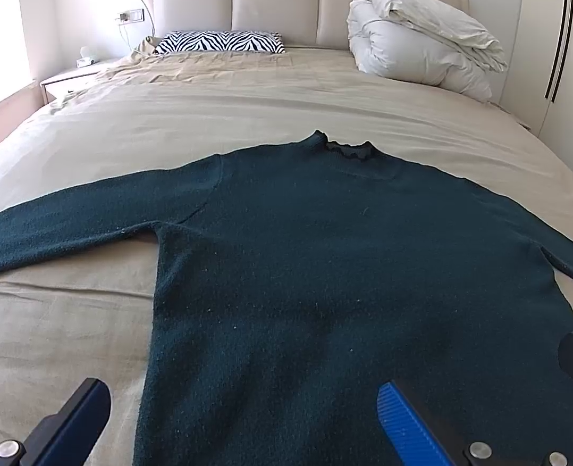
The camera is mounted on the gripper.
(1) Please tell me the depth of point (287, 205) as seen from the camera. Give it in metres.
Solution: 0.351 m
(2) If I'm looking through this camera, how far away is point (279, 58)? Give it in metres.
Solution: 1.251 m
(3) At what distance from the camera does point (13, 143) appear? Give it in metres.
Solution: 0.500 m
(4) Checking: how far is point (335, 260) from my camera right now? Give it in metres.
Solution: 0.291 m
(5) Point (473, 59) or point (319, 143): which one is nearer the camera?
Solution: point (319, 143)
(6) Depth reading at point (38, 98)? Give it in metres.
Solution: 1.404 m
